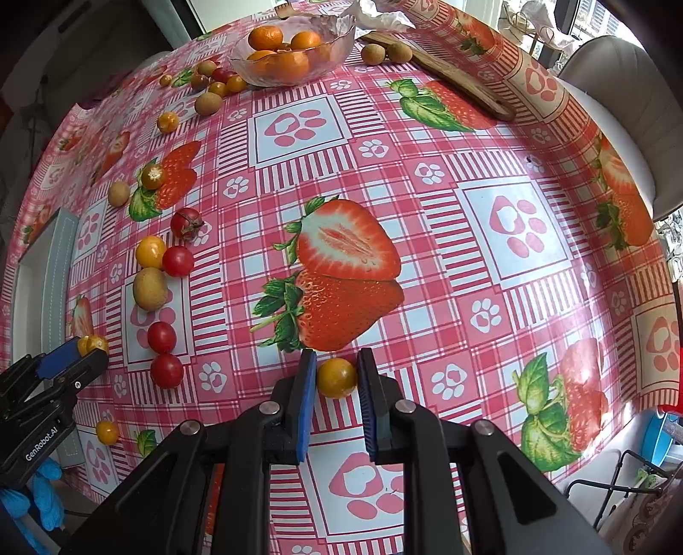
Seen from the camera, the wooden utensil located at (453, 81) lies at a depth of sixteen centimetres.
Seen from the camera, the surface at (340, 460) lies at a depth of twelve centimetres.
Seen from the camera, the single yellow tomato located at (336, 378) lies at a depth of eleven centimetres.
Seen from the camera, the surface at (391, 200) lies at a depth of fifteen centimetres.
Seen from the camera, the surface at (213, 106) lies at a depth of eighteen centimetres.
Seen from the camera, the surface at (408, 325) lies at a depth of thirteen centimetres.
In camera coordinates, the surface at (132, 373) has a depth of fourteen centimetres.
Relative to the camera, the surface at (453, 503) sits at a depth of four centimetres.
